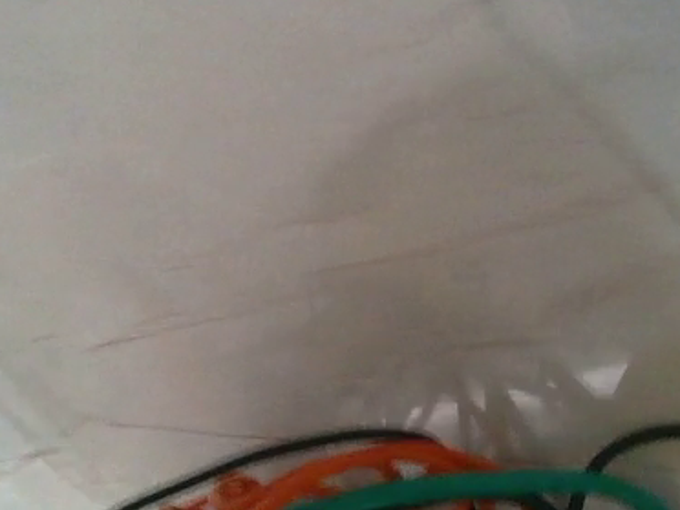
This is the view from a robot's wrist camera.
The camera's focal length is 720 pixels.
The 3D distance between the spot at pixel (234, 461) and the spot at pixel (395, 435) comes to 33 millimetres.
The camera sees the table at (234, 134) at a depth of 100 millimetres.
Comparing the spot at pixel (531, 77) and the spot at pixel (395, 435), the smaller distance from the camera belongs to the spot at pixel (531, 77).
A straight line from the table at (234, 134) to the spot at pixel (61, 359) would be 61 millimetres long.
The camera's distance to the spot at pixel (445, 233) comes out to 95 millimetres.
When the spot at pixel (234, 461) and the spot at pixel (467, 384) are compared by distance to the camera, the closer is the spot at pixel (467, 384).
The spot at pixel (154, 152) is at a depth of 106 millimetres.
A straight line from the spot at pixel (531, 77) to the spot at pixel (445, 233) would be 22 millimetres long.
